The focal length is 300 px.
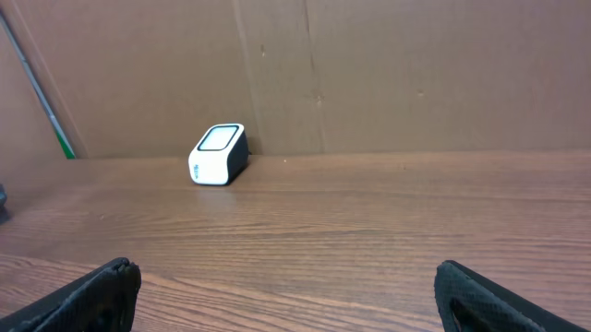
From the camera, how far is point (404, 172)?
530mm

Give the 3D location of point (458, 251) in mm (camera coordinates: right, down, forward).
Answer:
(192, 100, 344)

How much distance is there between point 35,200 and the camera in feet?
2.211

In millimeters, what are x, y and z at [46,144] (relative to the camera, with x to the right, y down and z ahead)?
(-774, -64, 932)

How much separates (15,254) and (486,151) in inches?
32.61

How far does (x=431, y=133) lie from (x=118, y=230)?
0.591 m

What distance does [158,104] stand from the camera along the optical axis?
0.756m

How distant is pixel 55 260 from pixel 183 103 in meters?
0.416

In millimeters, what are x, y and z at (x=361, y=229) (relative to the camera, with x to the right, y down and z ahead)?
(93, 88, 407)

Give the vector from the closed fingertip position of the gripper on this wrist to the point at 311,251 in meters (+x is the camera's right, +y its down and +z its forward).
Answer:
(0.024, 0.076, 0.289)

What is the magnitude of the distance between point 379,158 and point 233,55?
37.0 centimetres

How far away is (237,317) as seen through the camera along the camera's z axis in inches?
12.15

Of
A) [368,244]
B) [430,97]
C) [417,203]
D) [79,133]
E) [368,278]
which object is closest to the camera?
[368,278]

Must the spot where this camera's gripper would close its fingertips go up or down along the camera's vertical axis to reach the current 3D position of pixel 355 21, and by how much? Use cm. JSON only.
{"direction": "up", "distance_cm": 28.9}

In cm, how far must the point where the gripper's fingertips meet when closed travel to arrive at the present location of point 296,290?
25.7

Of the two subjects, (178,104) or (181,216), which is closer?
(181,216)

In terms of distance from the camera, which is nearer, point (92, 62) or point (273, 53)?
point (273, 53)

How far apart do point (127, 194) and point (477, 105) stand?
705mm

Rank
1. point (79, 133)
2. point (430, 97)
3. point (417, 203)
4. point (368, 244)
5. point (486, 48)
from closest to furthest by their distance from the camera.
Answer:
point (368, 244) → point (417, 203) → point (486, 48) → point (430, 97) → point (79, 133)

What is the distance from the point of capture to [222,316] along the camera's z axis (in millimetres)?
313

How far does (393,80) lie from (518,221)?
307 mm

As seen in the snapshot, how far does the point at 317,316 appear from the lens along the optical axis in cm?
29.6

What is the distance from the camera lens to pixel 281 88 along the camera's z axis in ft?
2.067

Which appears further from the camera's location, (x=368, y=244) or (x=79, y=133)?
(x=79, y=133)

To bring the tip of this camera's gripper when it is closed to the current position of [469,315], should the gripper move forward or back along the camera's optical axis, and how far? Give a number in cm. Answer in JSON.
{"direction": "back", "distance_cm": 1.7}

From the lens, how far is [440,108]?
551 mm

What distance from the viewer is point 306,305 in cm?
30.9
